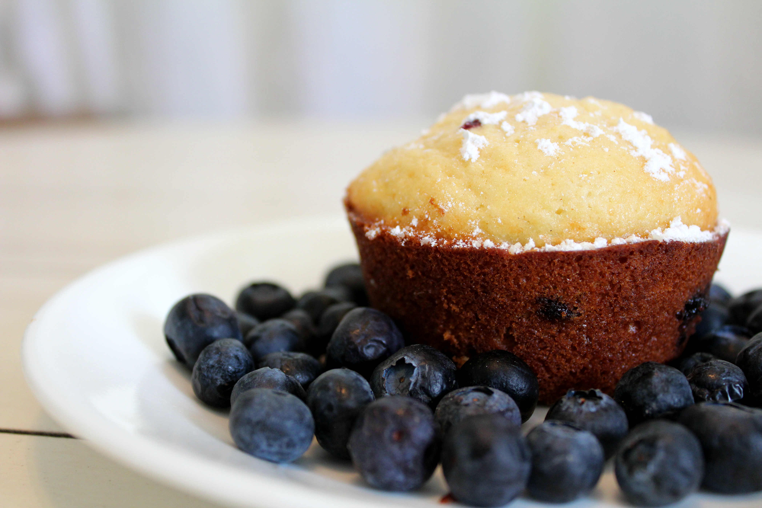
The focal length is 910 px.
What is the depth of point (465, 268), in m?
0.167
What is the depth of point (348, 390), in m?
0.148
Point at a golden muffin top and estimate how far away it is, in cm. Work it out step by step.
Position in the image: (539, 177)
Endpoints: (350, 186), (709, 180)
Size in the image = √((709 - 350)² + (186 - 180)²) = 359 px
True size ≈ 6.7 cm
Depth = focal length × true size / size in the image = 910 × 6.7 / 359 = 17.0 cm
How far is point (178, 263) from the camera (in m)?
0.215
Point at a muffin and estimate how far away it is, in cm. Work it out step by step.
Position in the image: (539, 238)
Endpoints: (347, 213), (719, 256)
Size in the image = √((719 - 347)² + (256 - 213)²) = 374 px
True size ≈ 7.0 cm
Depth = focal length × true size / size in the image = 910 × 7.0 / 374 = 17.0 cm
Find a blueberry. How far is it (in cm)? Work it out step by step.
Position in the image: (395, 443)
Endpoints: (394, 490), (395, 395)
Size in the image = √((395 - 394)² + (490 - 395)²) = 95 px
True size ≈ 1.4 cm
Depth = focal length × true size / size in the image = 910 × 1.4 / 95 = 13.4 cm
